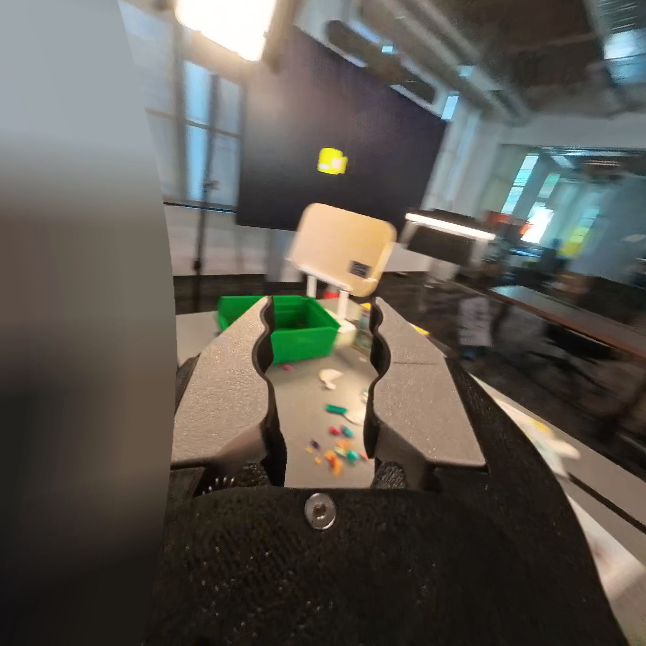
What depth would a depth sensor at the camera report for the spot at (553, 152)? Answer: Approx. 15.5 feet
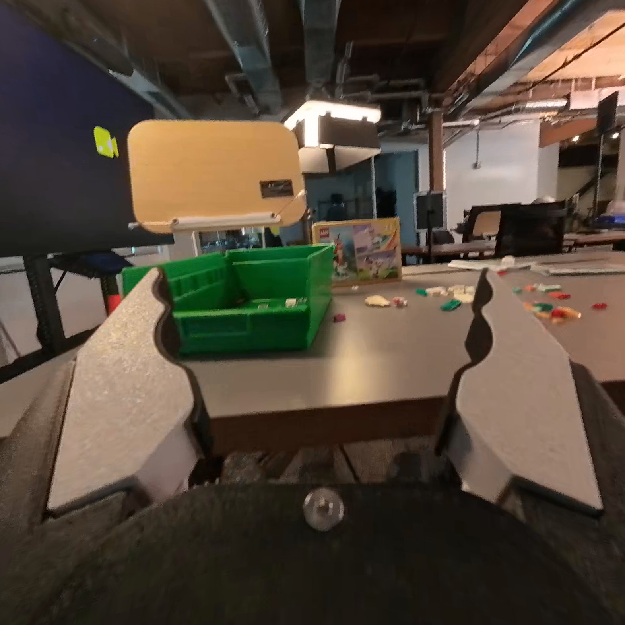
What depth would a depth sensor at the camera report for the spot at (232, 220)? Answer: Approx. 2.1 feet
